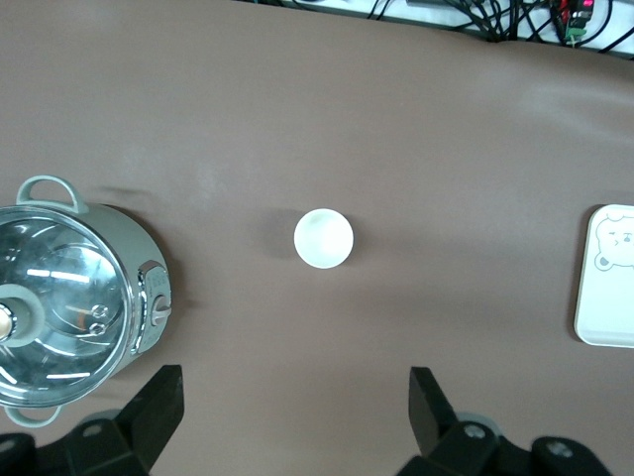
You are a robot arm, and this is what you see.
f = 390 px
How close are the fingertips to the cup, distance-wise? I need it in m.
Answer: 0.358
